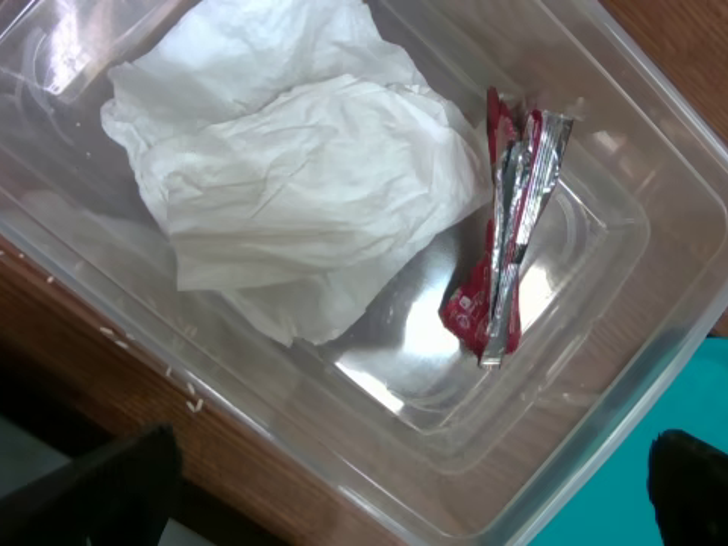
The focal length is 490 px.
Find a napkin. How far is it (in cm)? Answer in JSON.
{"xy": [294, 167], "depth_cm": 22.5}
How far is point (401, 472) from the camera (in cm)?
27.7
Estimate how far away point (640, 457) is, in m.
0.301
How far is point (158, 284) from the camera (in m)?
0.245
